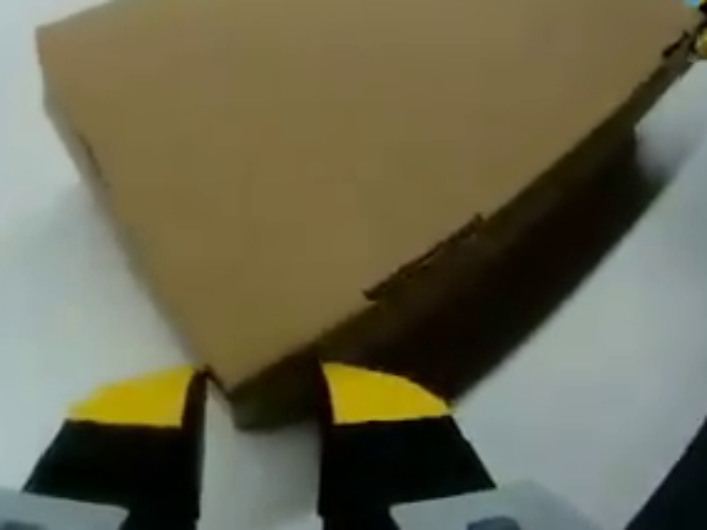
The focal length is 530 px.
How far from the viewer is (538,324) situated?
0.749 ft

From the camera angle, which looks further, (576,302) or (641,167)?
(641,167)

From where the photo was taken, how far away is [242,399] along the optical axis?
121 mm

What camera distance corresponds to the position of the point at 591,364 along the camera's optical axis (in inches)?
8.73

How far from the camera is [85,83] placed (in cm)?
14.2

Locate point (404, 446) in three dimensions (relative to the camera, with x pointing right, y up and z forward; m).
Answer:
(0.010, -0.032, 0.089)

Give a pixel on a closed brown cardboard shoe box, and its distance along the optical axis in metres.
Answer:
[367, 118], 0.150 metres

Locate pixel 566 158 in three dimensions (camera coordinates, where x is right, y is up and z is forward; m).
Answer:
(0.069, 0.031, 0.158)

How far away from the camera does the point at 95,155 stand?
131 mm

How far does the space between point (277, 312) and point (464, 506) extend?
0.208 ft

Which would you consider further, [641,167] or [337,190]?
[641,167]

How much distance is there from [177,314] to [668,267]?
25.2 centimetres

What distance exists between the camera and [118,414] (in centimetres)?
9.1

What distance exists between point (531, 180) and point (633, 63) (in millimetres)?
93

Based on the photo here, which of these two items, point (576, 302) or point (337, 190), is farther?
point (576, 302)

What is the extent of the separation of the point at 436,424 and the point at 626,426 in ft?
0.537

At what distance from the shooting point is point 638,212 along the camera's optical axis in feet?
0.877

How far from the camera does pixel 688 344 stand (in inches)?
9.09
